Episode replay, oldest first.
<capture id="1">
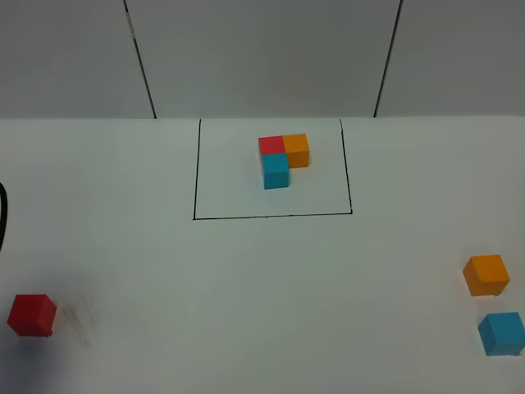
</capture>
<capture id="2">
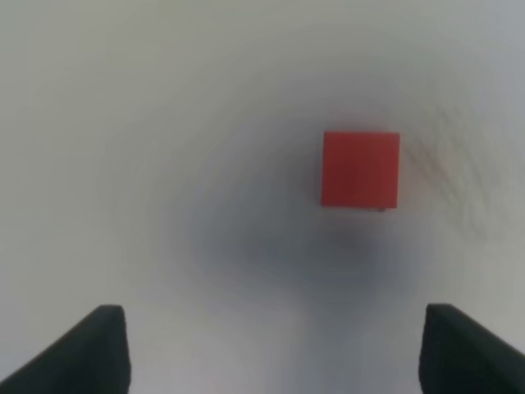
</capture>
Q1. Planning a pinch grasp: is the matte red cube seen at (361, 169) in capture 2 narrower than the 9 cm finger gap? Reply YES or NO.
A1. YES

